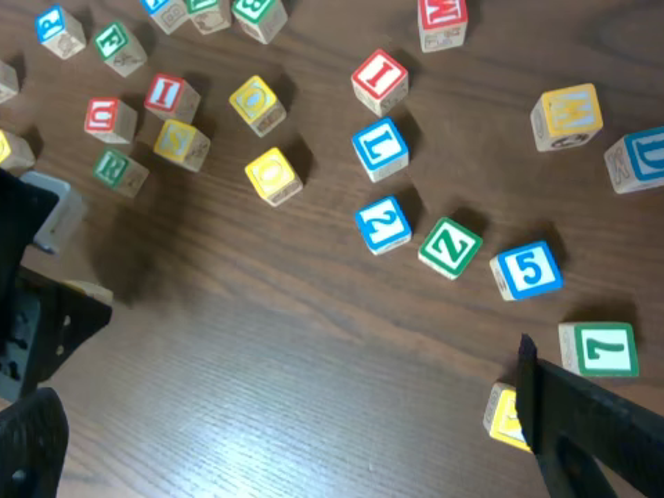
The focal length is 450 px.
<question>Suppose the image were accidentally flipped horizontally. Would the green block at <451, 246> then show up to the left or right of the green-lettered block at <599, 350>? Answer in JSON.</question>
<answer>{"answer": "right"}</answer>
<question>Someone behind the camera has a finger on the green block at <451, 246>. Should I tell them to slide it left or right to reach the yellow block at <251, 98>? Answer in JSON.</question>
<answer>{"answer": "left"}</answer>
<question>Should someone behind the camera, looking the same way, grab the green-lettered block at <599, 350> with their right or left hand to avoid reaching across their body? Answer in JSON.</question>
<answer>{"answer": "right"}</answer>
